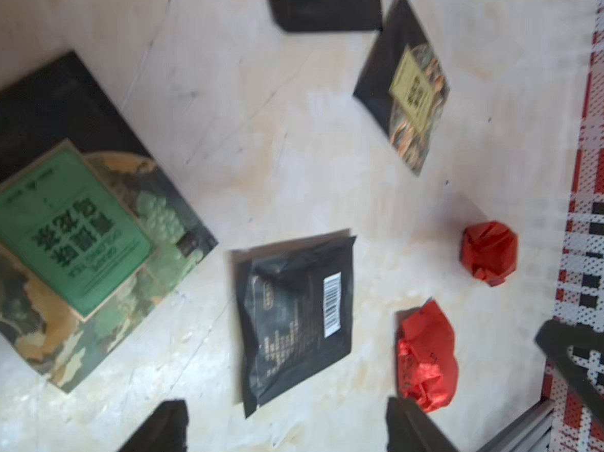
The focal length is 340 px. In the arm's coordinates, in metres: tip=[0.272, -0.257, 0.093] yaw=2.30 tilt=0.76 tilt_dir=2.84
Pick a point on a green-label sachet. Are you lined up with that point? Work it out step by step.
Green-label sachet: pixel (38, 243)
Where the gripper would land if lowered vertically: (172, 325)
Gap right in the picture ≈ -0.048 m
Gap up in the picture ≈ 0.041 m
Picture right, in the arm's axes = (cos(yaw), sin(yaw)) = (cos(2.30), sin(2.30)) = (-0.666, 0.746)
Picture up, in the arm's axes = (-sin(yaw), cos(yaw)) = (-0.746, -0.666)
Move = gap right × picture right + gap up × picture up = -0.048 × (-0.666, 0.746) + 0.041 × (-0.746, -0.666) = (0.001, -0.063) m
New position = tip + move = (0.272, -0.257) + (0.001, -0.063) = (0.273, -0.320) m
Length of the move = √(0.001² + (-0.063)²) = 0.063 m
Lined up (within 0.02 m)? 0.063 ≥ 0.02, so no
